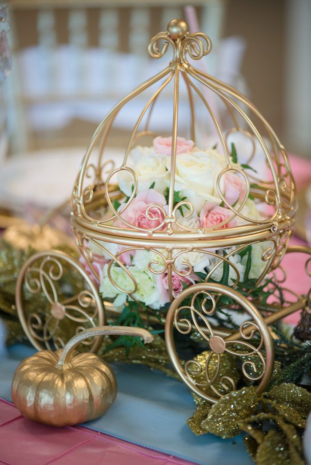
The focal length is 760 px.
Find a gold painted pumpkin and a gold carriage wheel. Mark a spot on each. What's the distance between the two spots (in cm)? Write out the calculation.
Gold painted pumpkin: pixel (67, 381), depth ≈ 69.9 cm
Gold carriage wheel: pixel (215, 338), depth ≈ 71.5 cm
Gap in the image plane ≈ 14.2 cm
Depth gap = 71.5 − 69.9 = 1.6 cm
Straight-line distance = √(gap in the image plane² + depth gap²) = √(14.2² + 1.6²) = 14.3 cm
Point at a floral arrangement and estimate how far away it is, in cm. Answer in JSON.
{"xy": [187, 219], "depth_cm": 73.9}
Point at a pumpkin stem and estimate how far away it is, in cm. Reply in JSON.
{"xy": [99, 332], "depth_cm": 71.3}
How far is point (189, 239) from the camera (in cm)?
70.8
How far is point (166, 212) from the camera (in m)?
0.731
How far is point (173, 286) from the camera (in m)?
0.748
